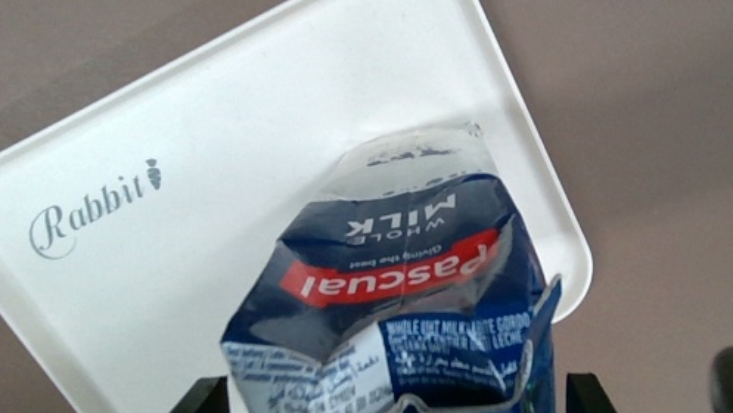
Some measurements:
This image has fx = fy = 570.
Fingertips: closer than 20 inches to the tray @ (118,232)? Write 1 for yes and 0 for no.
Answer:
1
